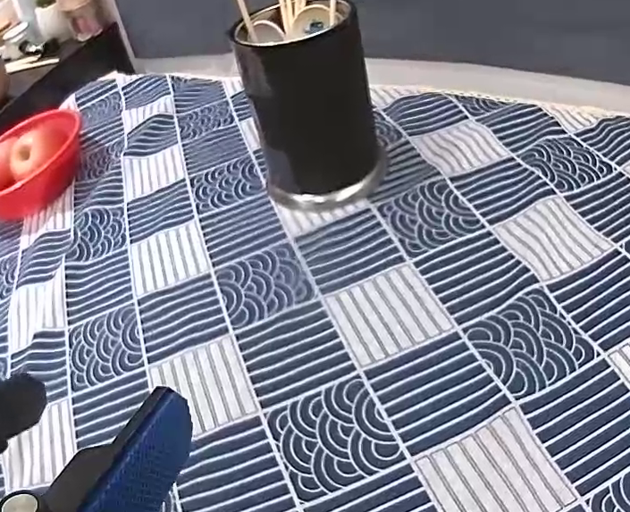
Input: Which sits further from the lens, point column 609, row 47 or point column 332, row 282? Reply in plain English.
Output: Between point column 332, row 282 and point column 609, row 47, the more distant from the lens is point column 609, row 47.
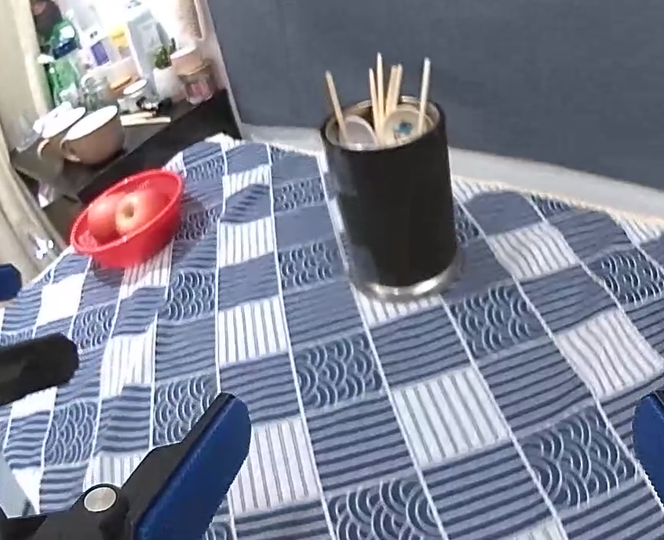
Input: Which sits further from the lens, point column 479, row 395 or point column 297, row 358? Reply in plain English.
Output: Between point column 297, row 358 and point column 479, row 395, the more distant from the lens is point column 297, row 358.
